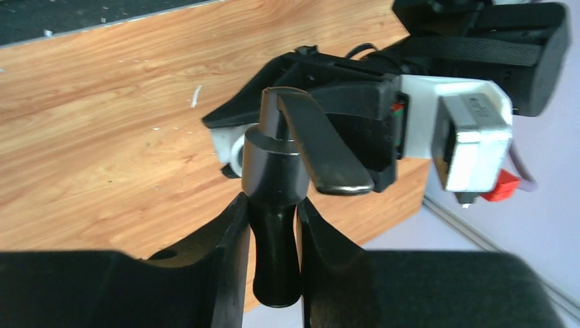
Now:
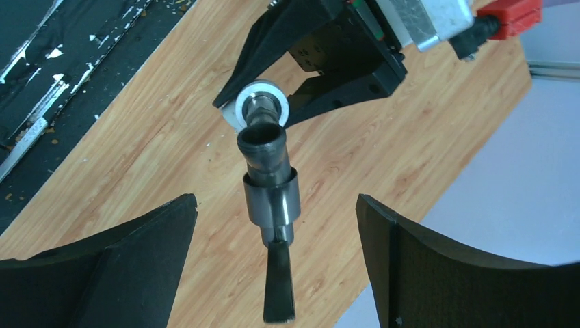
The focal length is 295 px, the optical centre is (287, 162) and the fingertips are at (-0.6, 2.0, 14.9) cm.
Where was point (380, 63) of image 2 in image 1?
[386, 165]
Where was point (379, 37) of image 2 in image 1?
[397, 144]
